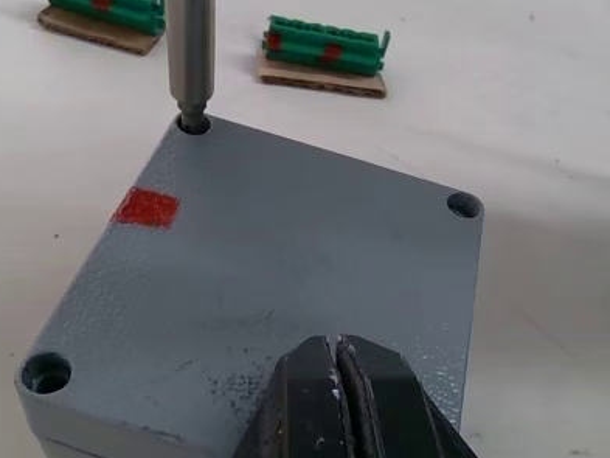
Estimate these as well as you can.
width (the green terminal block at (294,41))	16 millimeters
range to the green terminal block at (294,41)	236 millimeters
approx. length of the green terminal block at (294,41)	48 millimeters
